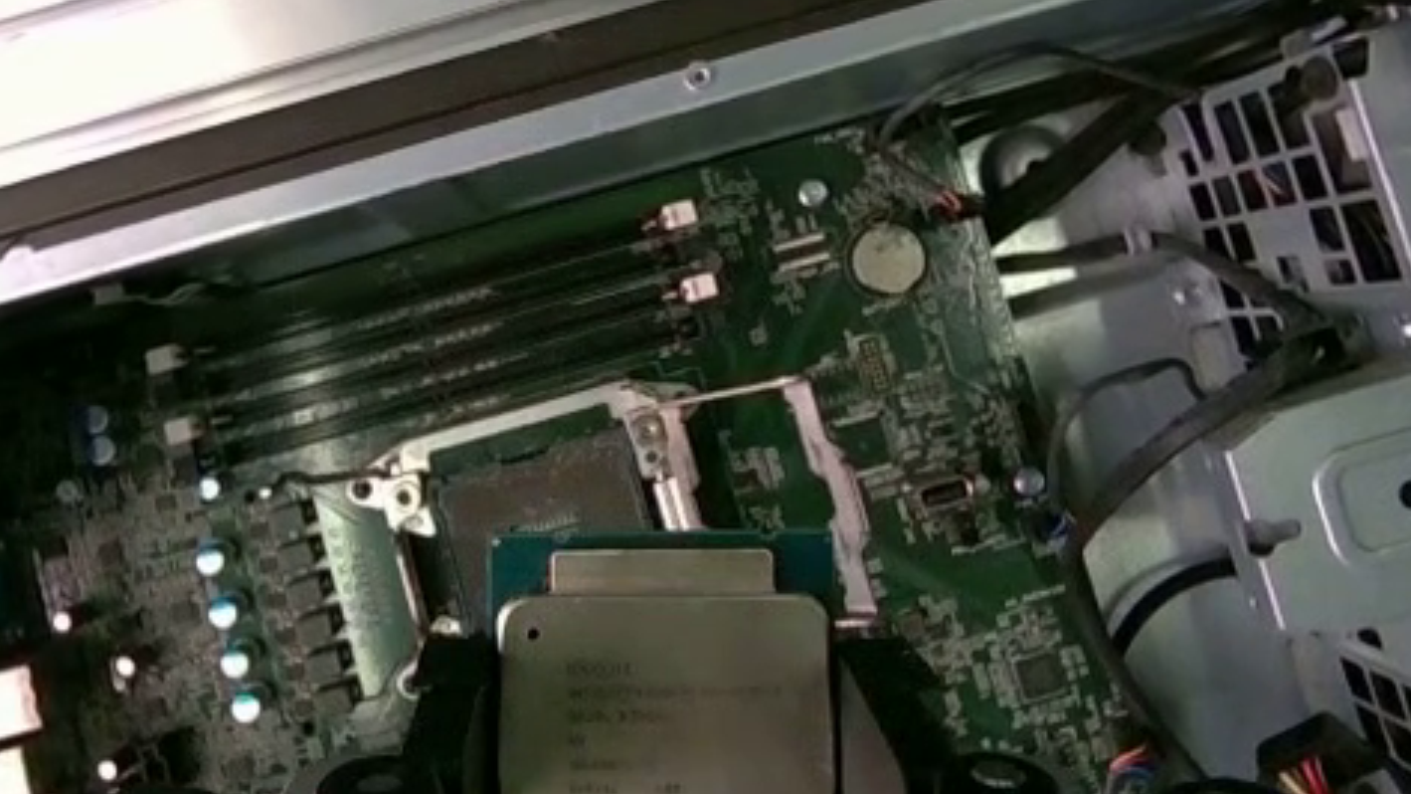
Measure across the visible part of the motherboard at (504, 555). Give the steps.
True size: about 27.6 cm
Edge pixels: (71, 648), (1028, 443)
Apparent size = sqrt((1028 - 71)^2 + (648 - 443)^2) = 979 px
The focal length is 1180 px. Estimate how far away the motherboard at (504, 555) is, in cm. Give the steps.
Depth = focal length * true size / apparent size = 1180 * 27.6 / 979 = 33.3 cm
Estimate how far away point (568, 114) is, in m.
0.19
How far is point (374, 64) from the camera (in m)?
0.36
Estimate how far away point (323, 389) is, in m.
0.34
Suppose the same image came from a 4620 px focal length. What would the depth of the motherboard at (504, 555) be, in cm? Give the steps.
Depth = focal length * true size / apparent size = 4620 * 27.6 / 979 = 130.2 cm
